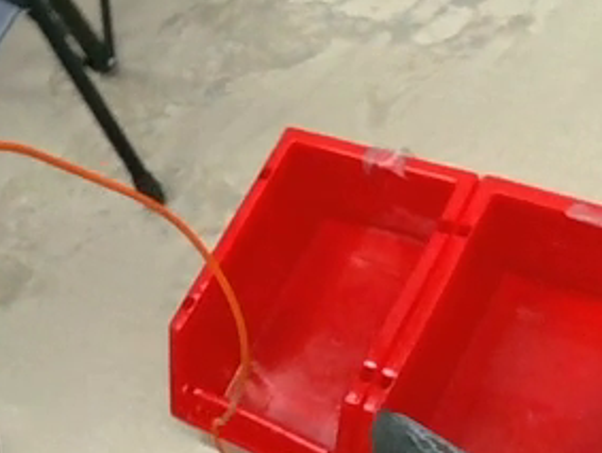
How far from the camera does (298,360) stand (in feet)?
1.683

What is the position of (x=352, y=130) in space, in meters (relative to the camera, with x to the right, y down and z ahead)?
(0.033, -0.064, 0.596)

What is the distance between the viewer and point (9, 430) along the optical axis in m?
0.548

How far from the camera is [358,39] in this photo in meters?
0.637

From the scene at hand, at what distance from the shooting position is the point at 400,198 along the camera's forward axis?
498 mm

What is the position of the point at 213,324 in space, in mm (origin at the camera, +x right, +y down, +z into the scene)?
(-50, 56, 475)

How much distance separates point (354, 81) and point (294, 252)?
0.476 feet

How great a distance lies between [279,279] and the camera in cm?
53.4

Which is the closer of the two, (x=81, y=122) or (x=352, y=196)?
(x=352, y=196)

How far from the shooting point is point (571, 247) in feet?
1.478

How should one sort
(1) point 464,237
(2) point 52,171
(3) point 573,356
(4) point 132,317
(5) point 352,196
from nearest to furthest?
(1) point 464,237, (3) point 573,356, (5) point 352,196, (4) point 132,317, (2) point 52,171

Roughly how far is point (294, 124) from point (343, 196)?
10.5 centimetres

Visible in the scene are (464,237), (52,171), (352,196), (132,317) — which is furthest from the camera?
(52,171)

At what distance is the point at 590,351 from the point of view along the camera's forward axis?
467 mm

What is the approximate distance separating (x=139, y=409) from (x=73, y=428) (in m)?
0.049

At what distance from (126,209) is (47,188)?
0.267 ft

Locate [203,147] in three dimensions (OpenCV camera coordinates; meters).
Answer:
(-0.073, -0.058, 0.628)

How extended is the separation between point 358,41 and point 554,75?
140 millimetres

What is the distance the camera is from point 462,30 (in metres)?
0.613

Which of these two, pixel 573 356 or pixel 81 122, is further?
pixel 81 122

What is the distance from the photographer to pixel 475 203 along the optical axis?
1.468 feet

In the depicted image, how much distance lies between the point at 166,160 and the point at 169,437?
21.8 centimetres

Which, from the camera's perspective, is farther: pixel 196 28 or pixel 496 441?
pixel 196 28
